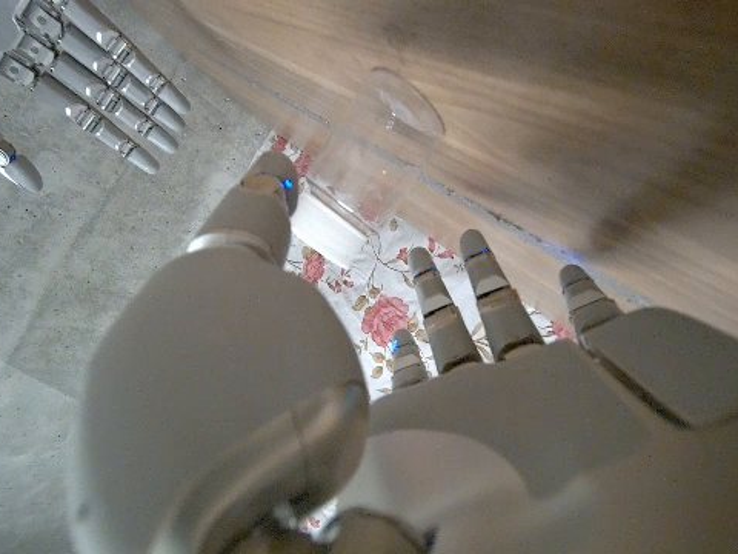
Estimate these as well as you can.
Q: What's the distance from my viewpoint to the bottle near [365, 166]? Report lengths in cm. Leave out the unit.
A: 15.8
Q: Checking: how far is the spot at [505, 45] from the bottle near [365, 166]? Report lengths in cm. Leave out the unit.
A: 7.6
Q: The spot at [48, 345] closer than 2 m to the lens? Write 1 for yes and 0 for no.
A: 1
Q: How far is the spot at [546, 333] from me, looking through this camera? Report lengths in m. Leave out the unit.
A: 0.435
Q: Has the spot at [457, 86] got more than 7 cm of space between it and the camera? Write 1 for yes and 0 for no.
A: 1
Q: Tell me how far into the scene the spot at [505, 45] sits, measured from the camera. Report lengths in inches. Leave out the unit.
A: 3.7
